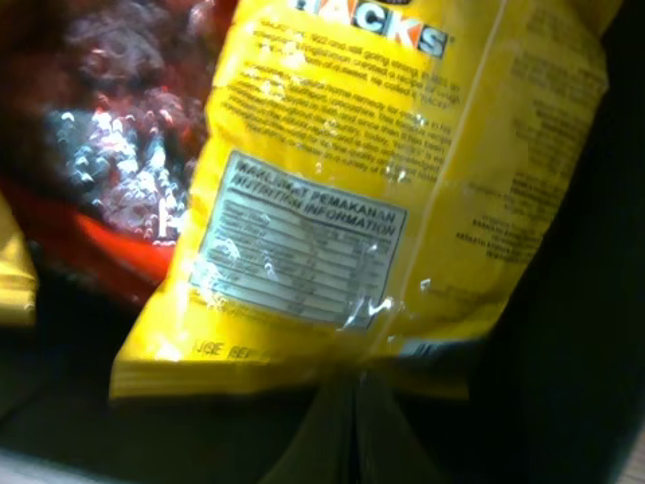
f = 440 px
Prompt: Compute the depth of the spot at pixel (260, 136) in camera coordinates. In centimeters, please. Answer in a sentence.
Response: The camera sees the spot at pixel (260, 136) at a depth of 10.1 centimeters.

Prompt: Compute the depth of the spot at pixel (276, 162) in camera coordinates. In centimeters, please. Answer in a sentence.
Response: The camera sees the spot at pixel (276, 162) at a depth of 10.2 centimeters.

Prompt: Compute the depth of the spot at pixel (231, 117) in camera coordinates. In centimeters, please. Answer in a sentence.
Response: The camera sees the spot at pixel (231, 117) at a depth of 10.2 centimeters.

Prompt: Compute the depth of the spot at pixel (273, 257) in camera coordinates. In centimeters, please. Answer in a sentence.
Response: The camera sees the spot at pixel (273, 257) at a depth of 10.5 centimeters.

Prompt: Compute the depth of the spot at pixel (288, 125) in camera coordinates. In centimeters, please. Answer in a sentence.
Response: The camera sees the spot at pixel (288, 125) at a depth of 10.0 centimeters.

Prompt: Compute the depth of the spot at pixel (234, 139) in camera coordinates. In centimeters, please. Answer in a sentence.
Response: The camera sees the spot at pixel (234, 139) at a depth of 10.2 centimeters.

